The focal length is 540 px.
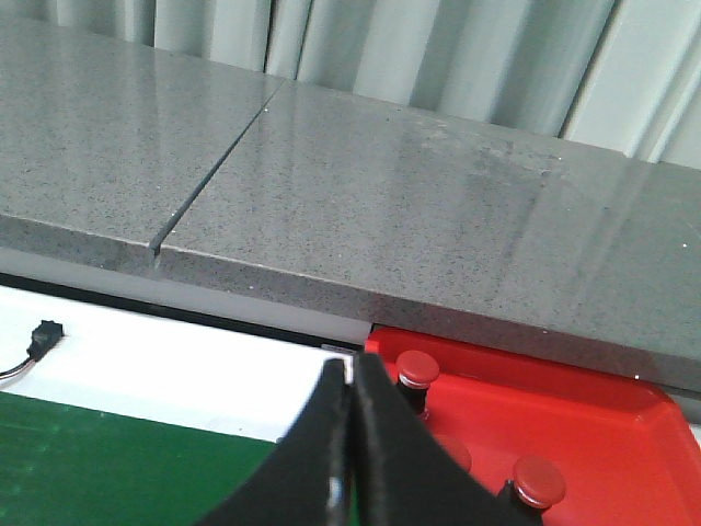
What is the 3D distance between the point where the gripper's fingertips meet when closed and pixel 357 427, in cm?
2.7

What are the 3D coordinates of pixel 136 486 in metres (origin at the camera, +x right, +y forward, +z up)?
(-0.133, 0.342, -0.148)

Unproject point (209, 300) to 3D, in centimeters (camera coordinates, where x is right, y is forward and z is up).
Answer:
(-14.2, 55.9, -5.2)

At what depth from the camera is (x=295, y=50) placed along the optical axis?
105.5 centimetres

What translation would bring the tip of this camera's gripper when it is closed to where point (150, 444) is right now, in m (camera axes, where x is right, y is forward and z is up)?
(-0.136, 0.251, -0.099)

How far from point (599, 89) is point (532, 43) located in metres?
0.153

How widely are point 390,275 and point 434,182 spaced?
0.897ft

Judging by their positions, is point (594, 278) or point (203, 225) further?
point (594, 278)

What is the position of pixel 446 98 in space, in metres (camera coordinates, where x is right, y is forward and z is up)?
(0.200, 1.094, 0.308)

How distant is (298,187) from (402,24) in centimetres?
51.8

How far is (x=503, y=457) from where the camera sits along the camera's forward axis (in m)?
0.499

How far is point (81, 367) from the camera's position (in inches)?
19.56

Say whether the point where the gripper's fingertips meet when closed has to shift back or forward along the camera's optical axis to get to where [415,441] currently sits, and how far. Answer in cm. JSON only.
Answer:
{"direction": "back", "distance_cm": 3.7}

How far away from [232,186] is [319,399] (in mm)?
575

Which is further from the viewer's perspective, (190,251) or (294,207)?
(294,207)

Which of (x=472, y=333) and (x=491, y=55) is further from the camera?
(x=491, y=55)

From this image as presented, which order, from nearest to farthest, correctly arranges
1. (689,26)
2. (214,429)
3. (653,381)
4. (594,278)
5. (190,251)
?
(214,429) → (190,251) → (653,381) → (594,278) → (689,26)

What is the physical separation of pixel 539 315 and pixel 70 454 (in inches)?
16.73

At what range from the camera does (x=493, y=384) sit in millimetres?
575

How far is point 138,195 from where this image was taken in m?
0.582

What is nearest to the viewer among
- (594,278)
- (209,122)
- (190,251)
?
(190,251)

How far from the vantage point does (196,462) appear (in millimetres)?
363

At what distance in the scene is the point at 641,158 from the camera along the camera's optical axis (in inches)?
42.10

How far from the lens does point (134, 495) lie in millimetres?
337

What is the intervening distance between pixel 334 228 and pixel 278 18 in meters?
0.590

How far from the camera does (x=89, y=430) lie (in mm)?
367

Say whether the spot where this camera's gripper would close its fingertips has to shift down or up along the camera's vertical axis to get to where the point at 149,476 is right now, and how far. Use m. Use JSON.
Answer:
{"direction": "down", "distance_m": 0.113}
